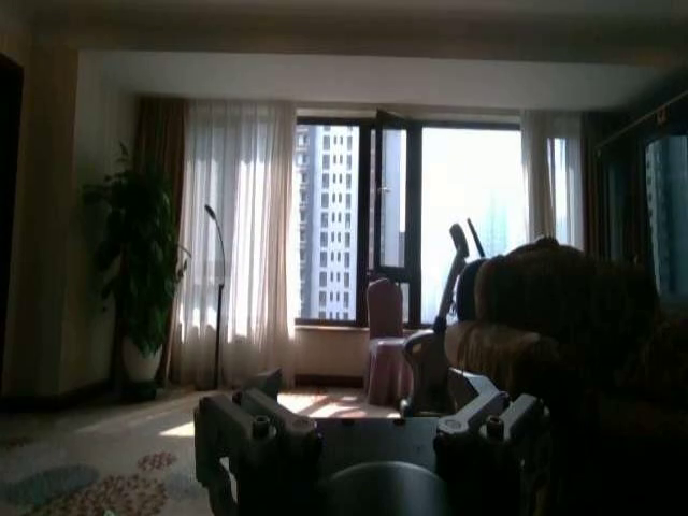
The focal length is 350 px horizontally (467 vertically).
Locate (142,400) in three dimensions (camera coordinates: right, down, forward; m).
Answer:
(-1.846, 0.920, 3.156)

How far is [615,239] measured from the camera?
3.55 meters

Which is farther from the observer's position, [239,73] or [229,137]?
[229,137]

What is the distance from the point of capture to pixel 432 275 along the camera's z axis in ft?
13.30

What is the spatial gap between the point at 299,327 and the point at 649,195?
357.4 centimetres

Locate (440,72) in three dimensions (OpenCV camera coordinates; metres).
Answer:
(0.851, -1.305, 3.143)

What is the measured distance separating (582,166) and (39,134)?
5.28 m

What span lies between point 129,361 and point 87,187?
1.23 m

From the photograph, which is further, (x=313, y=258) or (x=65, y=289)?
(x=313, y=258)

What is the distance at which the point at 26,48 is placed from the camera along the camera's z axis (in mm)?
2939

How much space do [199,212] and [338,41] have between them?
2.07m

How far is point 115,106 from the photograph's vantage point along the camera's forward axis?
11.382 ft

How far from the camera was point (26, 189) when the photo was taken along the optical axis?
2913 millimetres

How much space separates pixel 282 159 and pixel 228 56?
1.07 meters

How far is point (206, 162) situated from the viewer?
3928 mm

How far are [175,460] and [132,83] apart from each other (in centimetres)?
298.7

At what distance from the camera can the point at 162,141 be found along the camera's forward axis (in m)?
3.83

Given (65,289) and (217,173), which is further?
(217,173)

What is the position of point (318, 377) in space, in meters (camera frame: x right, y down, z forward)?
(-0.301, 0.931, 3.856)

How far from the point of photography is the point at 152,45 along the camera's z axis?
2.97 m

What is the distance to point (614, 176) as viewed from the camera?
3.62 m
